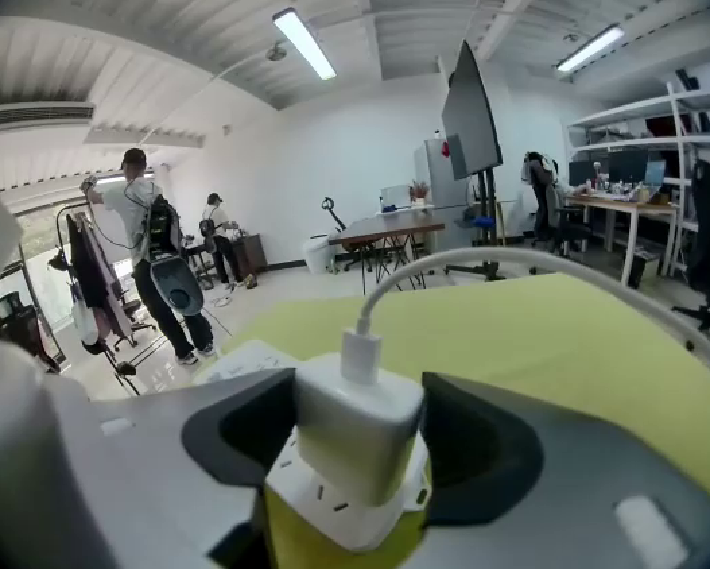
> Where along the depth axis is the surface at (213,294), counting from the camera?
Approximately 3.188 m.
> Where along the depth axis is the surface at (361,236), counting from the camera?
Approximately 1.007 m.
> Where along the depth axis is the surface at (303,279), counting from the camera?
Approximately 2.999 m.
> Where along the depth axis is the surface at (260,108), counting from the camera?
Approximately 2.549 m.
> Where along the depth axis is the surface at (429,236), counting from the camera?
Approximately 2.694 m.
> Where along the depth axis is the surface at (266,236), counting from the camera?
Approximately 3.581 m.
